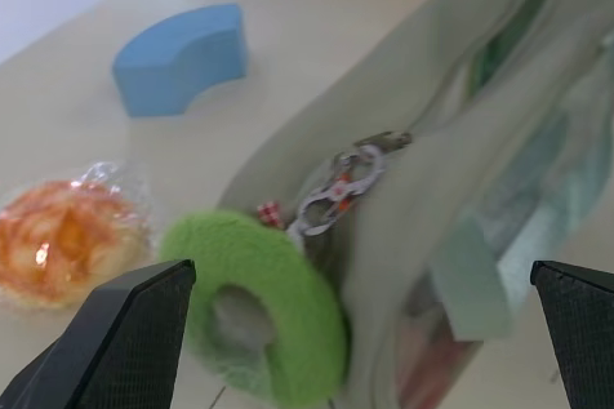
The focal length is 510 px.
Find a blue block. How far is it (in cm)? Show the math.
Location: (194, 52)
Endpoints: (117, 86), (244, 40)
Size in pixels = √((244 - 117)² + (86 - 40)²) = 135 px
Physical size ≈ 11.8 cm
Depth = focal length × physical size / size in pixels = 510 × 11.8 / 135 = 44.6 cm
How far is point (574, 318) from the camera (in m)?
0.087
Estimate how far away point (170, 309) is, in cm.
8.7
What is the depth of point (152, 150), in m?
0.408
